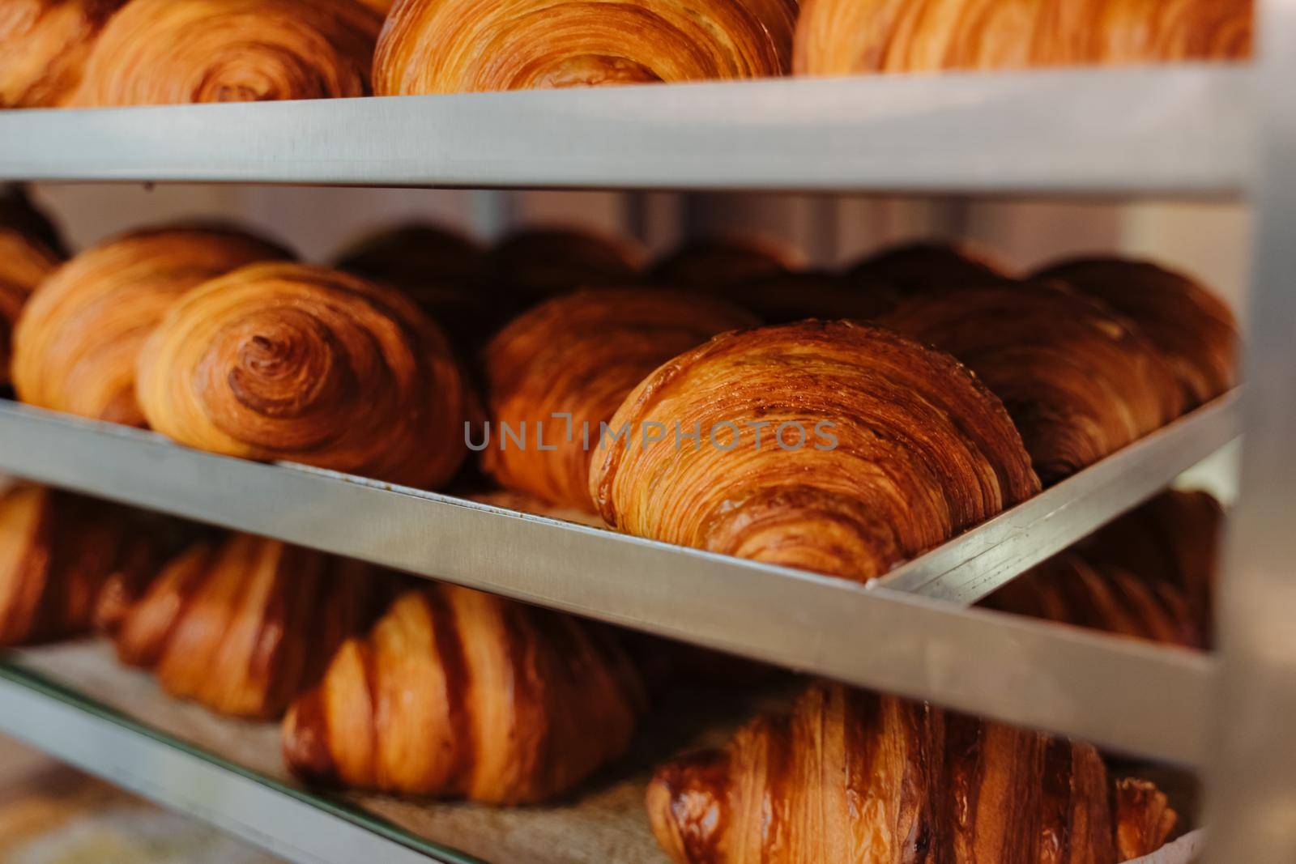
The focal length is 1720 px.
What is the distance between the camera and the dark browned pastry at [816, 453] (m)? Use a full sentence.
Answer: From the viewpoint of this photo, the dark browned pastry at [816, 453] is 0.397 m away.
